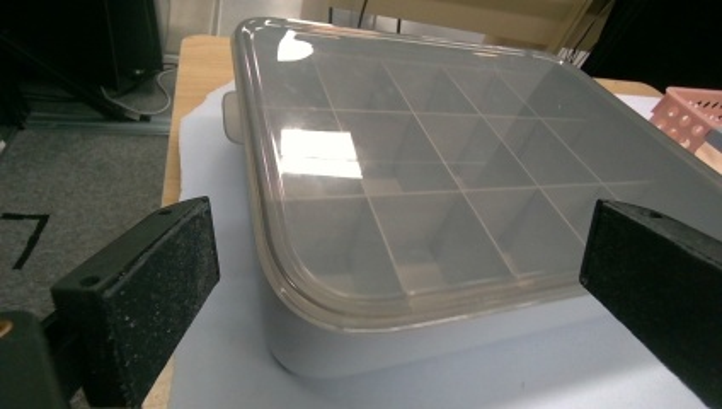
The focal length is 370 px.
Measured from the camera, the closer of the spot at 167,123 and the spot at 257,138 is the spot at 257,138.
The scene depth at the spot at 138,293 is 62 mm.
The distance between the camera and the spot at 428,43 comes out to 325 mm.
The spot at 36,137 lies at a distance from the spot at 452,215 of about 1344 mm.
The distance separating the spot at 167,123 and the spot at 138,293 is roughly 1348 mm.
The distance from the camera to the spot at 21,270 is 823 mm.
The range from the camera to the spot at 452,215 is 204 mm.
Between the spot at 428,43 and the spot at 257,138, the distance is 220 mm.
